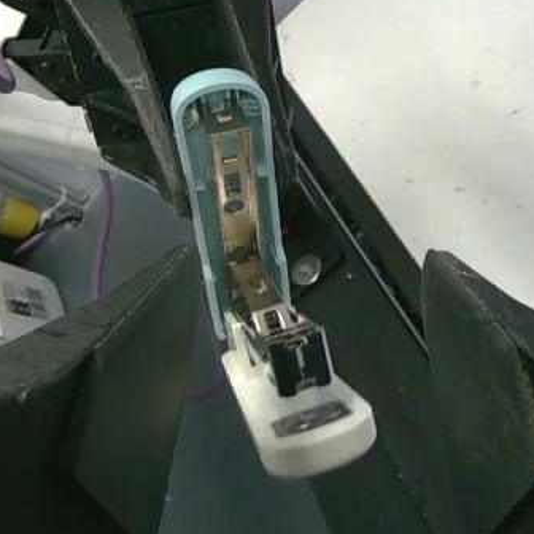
distance gripper fingertips→the stapler at pixel (234, 199)? About 5.7 centimetres
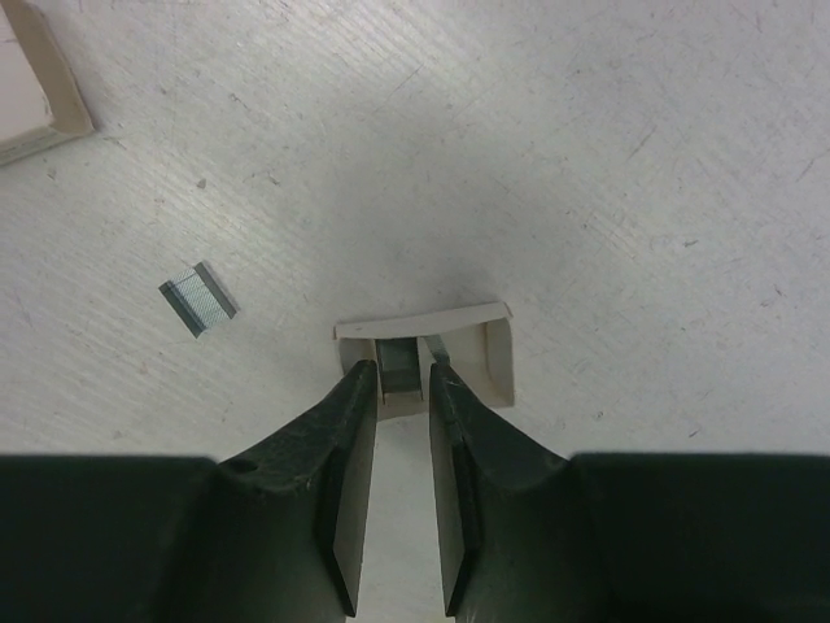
distance gripper fingertips→the staple strip? About 1.3 centimetres
